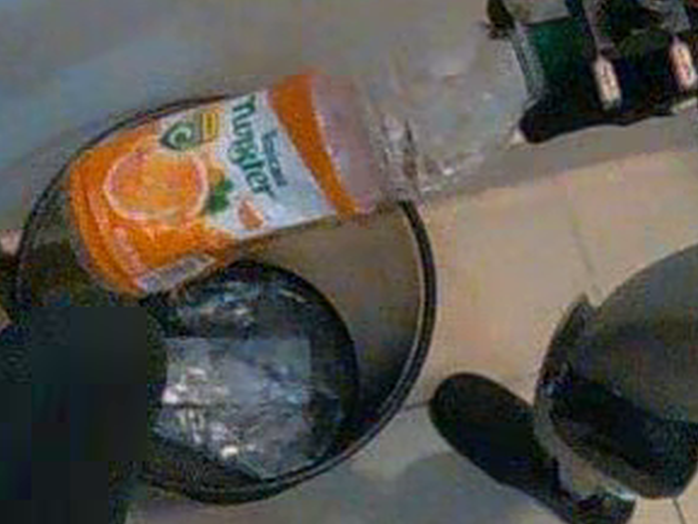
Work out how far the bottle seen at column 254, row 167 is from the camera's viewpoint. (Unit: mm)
Roughly 348 millimeters.

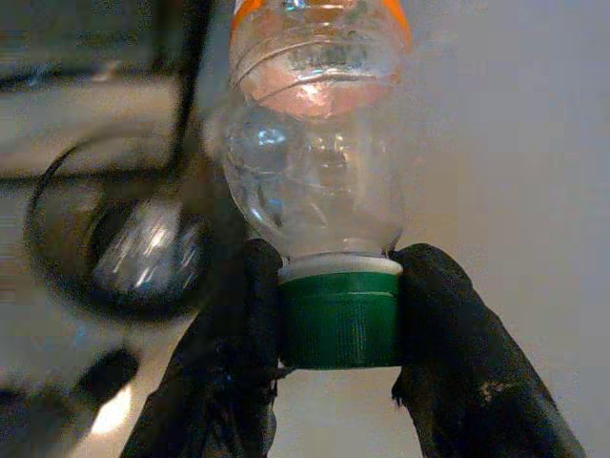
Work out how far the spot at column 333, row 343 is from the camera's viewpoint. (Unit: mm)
Roughly 73 millimeters.

